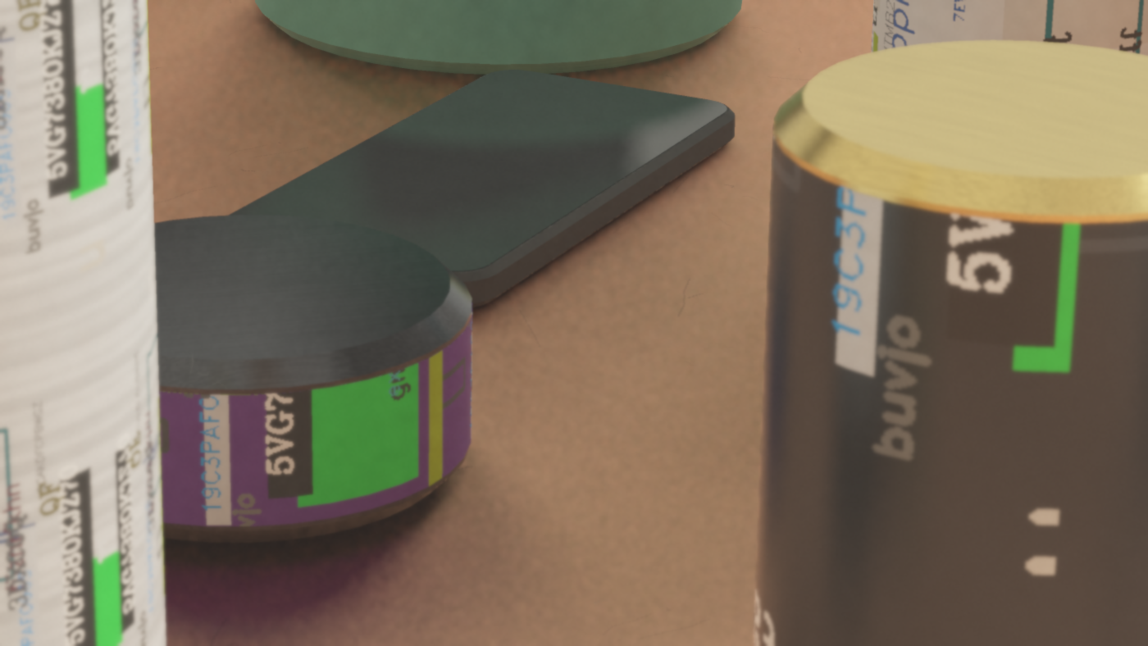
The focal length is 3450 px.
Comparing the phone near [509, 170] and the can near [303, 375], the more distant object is the phone.
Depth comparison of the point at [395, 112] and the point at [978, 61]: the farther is the point at [395, 112].
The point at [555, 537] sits 61.9 centimeters from the camera.
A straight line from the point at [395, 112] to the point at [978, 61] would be 35.3 centimeters long.
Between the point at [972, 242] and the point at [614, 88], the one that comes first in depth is the point at [972, 242].
